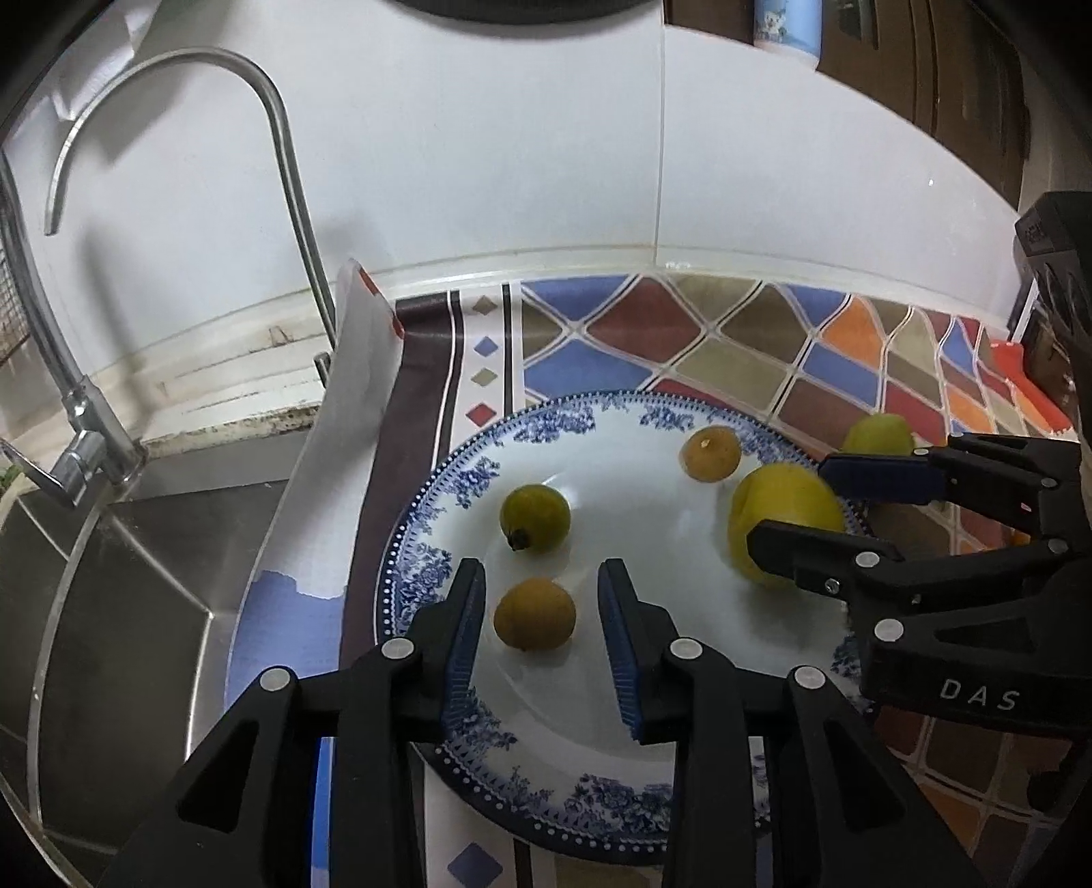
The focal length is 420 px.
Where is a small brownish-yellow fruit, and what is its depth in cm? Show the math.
Location: (536, 612)
Endpoints: (494, 614), (575, 614)
Apparent size = 575 - 494 = 81 px
True size ≈ 2.7 cm
Distance from the camera = focal length · true size / apparent size = 420 · 2.7 / 81 = 14.0 cm
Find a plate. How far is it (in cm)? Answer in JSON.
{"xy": [544, 757], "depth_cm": 11.1}
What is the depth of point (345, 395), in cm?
19.9
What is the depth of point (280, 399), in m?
0.278
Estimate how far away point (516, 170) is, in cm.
23.6
